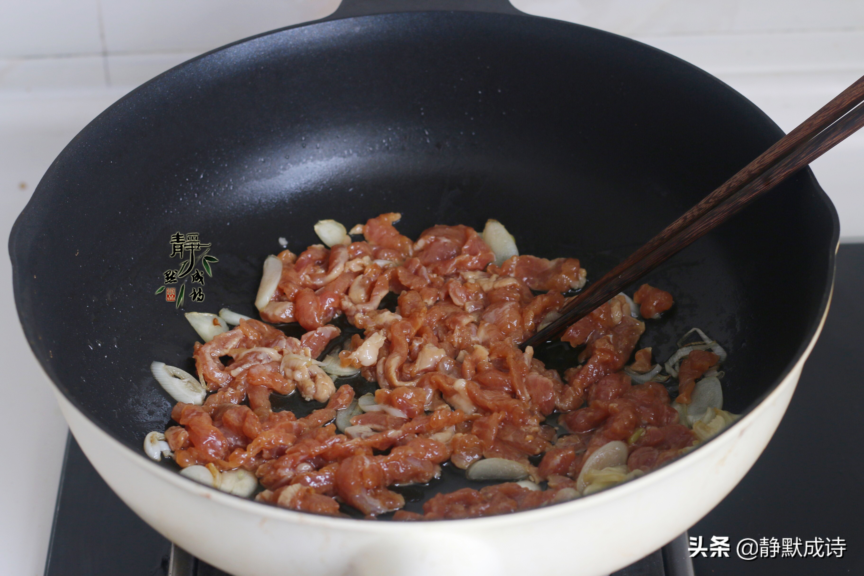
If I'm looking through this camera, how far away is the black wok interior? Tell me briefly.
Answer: The black wok interior sits about 17.6 inches away.
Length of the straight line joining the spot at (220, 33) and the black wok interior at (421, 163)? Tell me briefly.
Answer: Roughly 5.0 inches in a straight line.
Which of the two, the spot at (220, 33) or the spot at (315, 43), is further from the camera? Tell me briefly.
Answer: The spot at (220, 33) lies farther out.
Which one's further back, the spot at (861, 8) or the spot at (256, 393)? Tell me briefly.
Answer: Looks like the spot at (861, 8).
